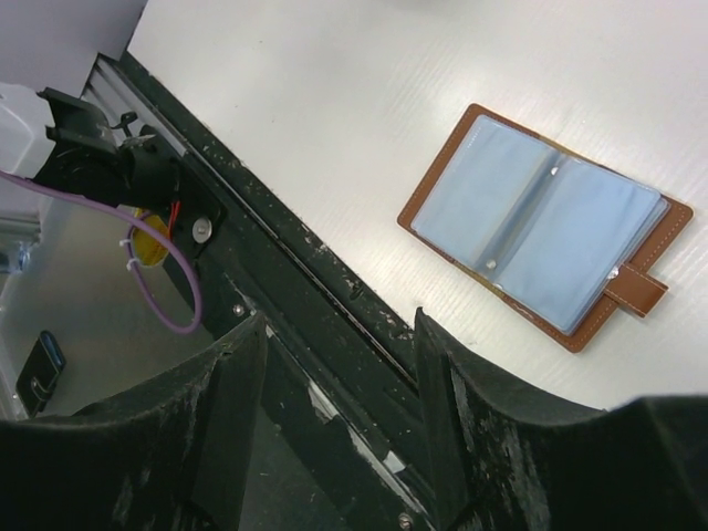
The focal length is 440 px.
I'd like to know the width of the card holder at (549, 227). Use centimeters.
10.1
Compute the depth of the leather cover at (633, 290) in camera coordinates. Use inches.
9.5
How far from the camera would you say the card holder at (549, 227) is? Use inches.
10.7
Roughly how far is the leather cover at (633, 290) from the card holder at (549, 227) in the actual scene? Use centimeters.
6.0
